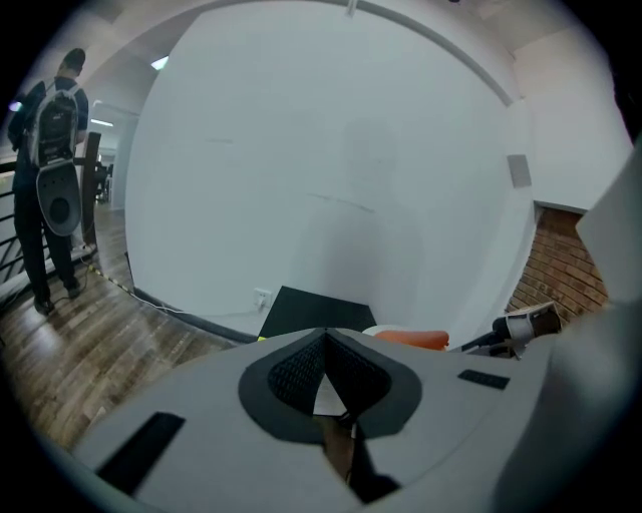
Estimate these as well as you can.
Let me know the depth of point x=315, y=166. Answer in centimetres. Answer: Approximately 51.2cm.
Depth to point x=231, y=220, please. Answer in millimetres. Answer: 553mm.
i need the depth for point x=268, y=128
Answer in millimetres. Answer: Depth: 455mm.
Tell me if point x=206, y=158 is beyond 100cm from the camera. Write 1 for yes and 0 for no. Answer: 0
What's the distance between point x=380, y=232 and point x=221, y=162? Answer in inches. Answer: Best guess: 27.7in.
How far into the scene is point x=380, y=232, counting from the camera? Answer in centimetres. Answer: The camera is 59.5cm from point x=380, y=232.
